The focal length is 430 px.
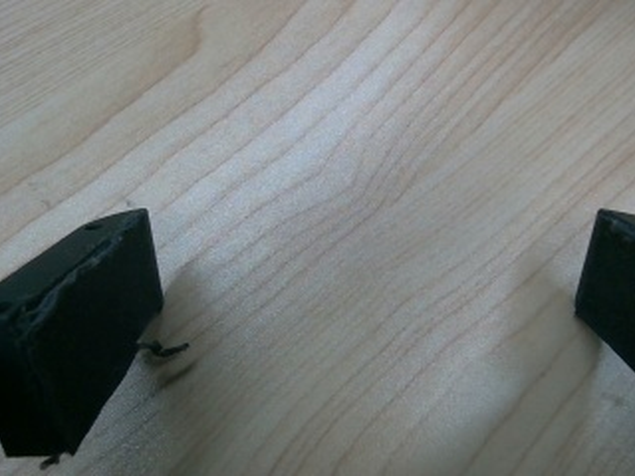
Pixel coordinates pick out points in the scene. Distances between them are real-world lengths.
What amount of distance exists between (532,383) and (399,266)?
0.121 ft

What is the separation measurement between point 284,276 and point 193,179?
0.114ft

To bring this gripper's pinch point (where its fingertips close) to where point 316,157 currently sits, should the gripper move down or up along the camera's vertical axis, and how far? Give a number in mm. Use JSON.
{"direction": "up", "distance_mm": 22}

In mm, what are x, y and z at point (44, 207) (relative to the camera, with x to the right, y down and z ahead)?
(-66, -7, 107)

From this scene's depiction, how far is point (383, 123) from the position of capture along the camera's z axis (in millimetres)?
113

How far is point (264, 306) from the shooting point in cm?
9.6

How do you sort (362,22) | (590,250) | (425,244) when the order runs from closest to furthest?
(590,250) → (425,244) → (362,22)

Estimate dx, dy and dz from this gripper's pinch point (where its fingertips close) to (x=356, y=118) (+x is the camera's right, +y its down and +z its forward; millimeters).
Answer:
(-5, -34, 3)

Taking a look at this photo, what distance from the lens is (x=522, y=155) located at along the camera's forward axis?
0.355ft

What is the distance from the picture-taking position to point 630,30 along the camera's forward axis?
0.405 ft

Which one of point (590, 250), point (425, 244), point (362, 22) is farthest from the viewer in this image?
point (362, 22)

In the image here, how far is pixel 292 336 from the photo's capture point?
0.305 feet

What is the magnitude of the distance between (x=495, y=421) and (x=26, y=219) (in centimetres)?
11.5

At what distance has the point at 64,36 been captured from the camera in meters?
0.13

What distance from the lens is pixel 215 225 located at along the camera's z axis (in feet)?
0.34

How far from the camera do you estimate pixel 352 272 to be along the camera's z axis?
0.10 metres

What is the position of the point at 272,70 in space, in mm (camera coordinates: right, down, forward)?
(-12, -47, 121)

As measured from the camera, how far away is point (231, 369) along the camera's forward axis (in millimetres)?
91

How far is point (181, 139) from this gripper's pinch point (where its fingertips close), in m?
0.06

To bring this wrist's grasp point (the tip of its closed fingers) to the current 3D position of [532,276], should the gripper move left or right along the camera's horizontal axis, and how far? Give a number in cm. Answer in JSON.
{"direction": "right", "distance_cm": 3.4}

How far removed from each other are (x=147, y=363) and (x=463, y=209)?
0.08 meters

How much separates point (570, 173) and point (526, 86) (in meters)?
0.03

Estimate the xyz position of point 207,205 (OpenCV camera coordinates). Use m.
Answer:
(-0.027, -0.008, 0.106)

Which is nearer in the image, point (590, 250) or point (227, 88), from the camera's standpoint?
point (590, 250)

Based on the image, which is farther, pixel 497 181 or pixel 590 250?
pixel 497 181

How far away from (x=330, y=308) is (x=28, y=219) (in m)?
0.08

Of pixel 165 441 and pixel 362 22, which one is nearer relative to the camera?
pixel 165 441
